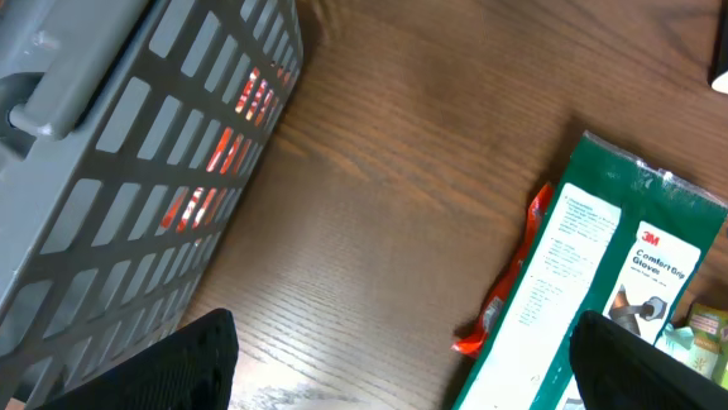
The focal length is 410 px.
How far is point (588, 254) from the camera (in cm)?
32.4
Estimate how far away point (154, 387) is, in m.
0.066
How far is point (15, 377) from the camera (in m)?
0.140
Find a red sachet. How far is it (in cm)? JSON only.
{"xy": [467, 346], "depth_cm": 35.7}
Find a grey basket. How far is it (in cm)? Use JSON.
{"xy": [118, 189], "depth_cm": 14.6}
